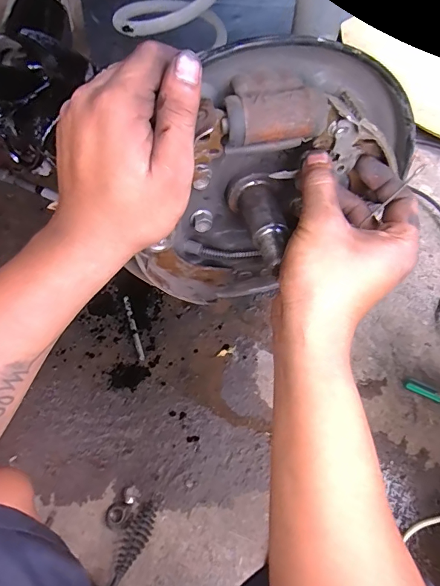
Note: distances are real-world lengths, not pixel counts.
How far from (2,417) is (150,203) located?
0.139m

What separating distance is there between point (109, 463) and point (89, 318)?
0.281 m

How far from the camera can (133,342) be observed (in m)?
0.808

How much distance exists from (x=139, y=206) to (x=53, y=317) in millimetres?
76

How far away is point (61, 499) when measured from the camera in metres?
0.666

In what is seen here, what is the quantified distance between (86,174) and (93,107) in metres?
0.034

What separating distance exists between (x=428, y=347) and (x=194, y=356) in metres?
0.441

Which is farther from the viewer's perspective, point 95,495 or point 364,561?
point 95,495

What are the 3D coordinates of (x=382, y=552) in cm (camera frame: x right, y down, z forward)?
(8.4, 13.4, 21.7)

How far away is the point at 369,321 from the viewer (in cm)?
82.2

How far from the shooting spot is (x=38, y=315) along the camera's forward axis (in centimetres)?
22.3

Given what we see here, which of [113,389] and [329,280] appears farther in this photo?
[113,389]

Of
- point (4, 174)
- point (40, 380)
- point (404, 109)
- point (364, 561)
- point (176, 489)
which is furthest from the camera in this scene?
point (40, 380)

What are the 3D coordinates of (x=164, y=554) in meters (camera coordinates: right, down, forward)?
(-0.082, 0.387, 0.622)

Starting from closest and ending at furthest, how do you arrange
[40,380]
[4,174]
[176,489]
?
[4,174] < [176,489] < [40,380]

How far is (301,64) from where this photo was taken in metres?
0.256

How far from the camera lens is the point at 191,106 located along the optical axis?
22.0cm

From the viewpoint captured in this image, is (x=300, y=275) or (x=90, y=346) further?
(x=90, y=346)

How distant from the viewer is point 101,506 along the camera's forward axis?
659mm

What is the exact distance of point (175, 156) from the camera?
21.7 cm

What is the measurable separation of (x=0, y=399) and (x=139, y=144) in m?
0.151

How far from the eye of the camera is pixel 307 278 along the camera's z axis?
0.245 meters

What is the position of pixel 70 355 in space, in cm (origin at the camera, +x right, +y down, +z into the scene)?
(-28.3, 11.8, 79.5)
